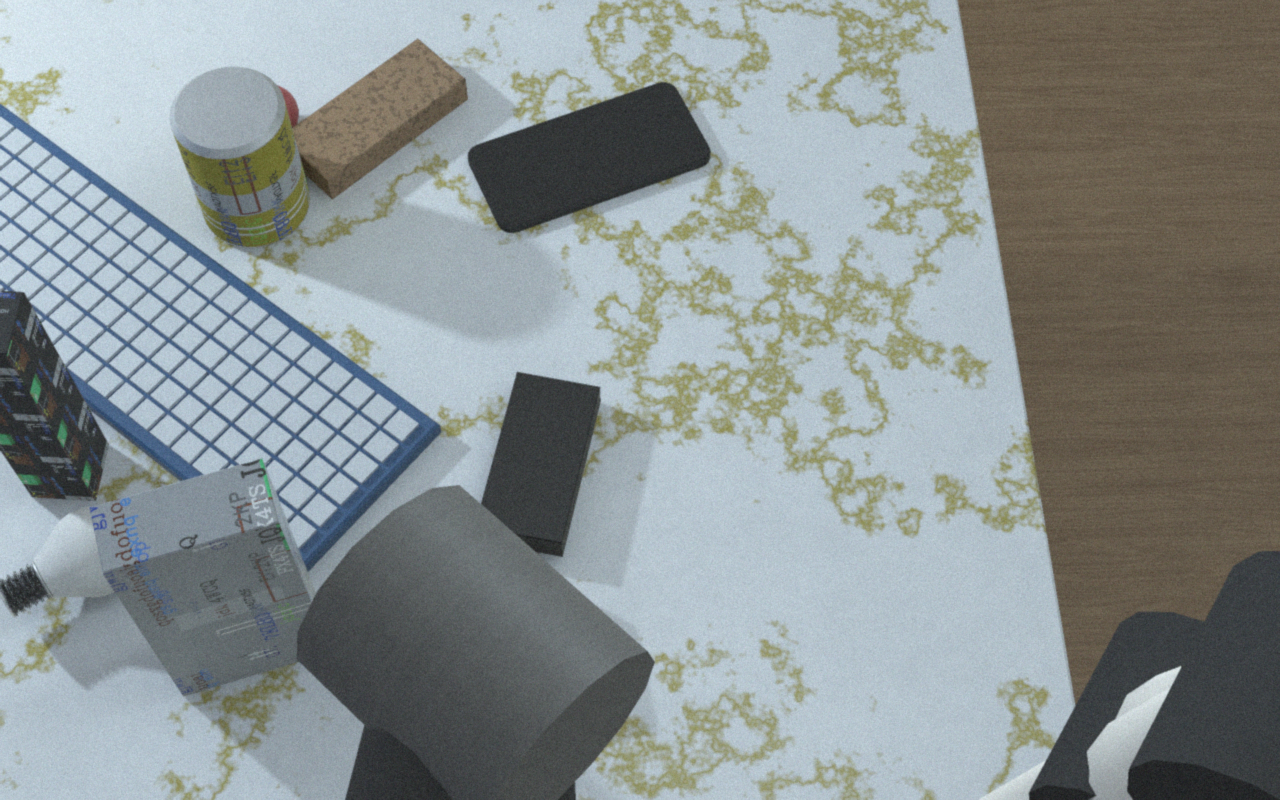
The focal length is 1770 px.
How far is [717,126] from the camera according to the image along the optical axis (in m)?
1.269

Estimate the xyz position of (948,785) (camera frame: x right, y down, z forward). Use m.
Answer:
(0.181, 0.226, 1.039)

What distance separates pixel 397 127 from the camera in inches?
48.67

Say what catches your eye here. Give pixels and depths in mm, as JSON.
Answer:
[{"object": "keyboard", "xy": [194, 348], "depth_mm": 1159}]

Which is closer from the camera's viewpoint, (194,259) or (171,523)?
(171,523)

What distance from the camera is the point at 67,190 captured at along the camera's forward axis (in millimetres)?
1218

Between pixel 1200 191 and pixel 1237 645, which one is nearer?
pixel 1237 645

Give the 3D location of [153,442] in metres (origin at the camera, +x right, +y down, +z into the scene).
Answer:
(-0.310, 0.027, 1.128)

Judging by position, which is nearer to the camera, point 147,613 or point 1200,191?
point 147,613

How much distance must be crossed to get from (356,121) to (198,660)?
411 mm

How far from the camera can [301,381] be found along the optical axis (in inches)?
45.14

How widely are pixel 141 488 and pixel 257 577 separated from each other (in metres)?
0.207

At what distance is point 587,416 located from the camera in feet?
3.708

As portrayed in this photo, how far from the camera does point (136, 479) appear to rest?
3.710 ft

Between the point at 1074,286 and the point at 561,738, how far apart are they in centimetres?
159.6

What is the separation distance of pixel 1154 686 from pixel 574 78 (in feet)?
2.833

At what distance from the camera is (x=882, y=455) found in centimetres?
114.3

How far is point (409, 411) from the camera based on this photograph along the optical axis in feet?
3.740
